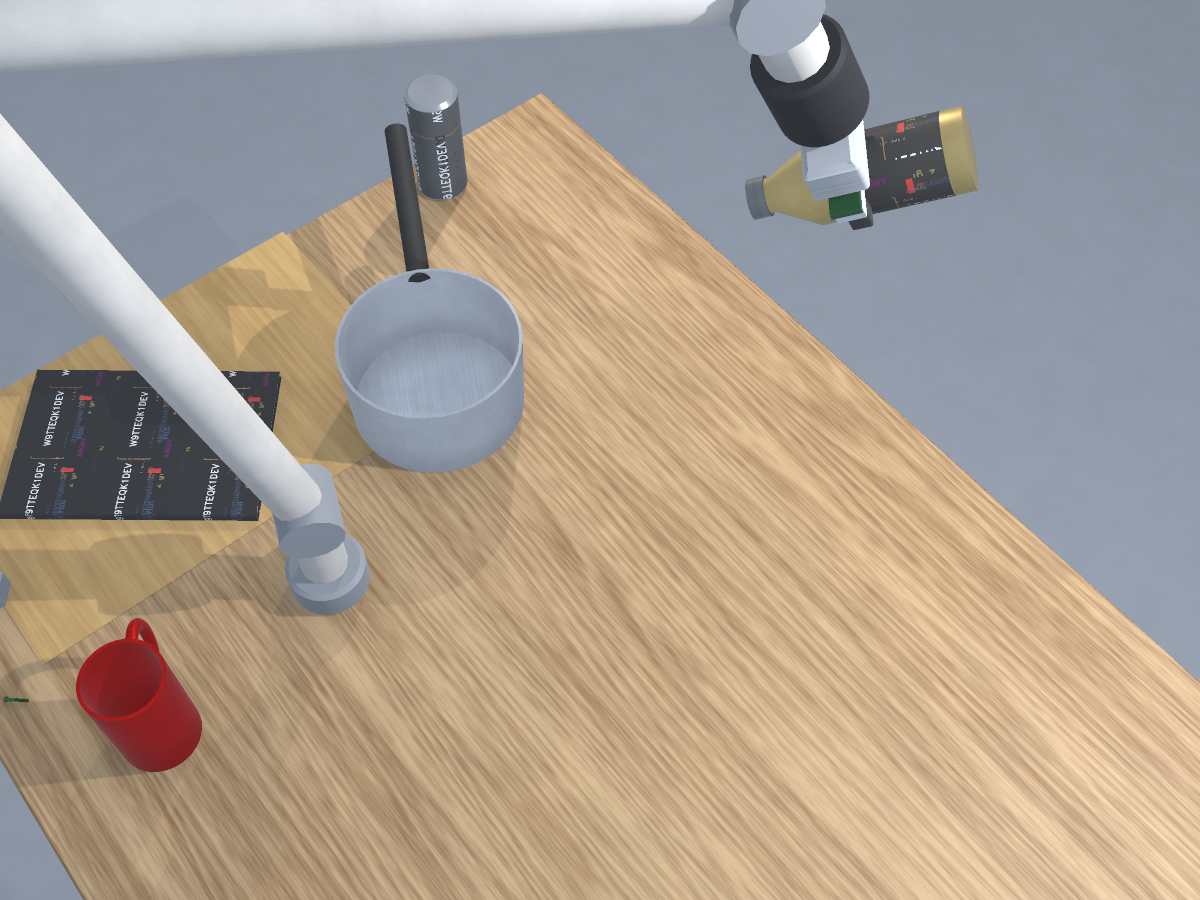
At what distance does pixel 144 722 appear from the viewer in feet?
3.404

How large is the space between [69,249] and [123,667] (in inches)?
17.03

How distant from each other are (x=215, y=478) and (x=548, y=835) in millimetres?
453

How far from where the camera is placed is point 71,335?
226.5cm

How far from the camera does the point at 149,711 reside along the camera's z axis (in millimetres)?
1031

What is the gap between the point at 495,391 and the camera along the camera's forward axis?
1.205m

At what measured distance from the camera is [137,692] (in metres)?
1.127

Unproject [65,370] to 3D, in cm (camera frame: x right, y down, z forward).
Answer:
(-51.9, -7.7, 132.0)

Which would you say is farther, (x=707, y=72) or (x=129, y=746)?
(x=707, y=72)

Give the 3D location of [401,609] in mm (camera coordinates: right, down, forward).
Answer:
(-175, 140, 1196)

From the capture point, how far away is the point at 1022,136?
2521 mm

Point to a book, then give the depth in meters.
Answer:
[124,452], 1.270 meters

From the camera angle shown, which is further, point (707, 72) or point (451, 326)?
point (707, 72)

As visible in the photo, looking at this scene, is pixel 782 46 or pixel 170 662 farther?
pixel 170 662

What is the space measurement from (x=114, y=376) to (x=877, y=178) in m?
0.773

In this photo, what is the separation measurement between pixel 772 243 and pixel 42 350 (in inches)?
49.04

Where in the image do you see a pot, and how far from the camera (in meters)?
(430, 352), 1.340 meters

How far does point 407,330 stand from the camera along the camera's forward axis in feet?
4.395

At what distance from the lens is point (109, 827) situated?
42.97 inches
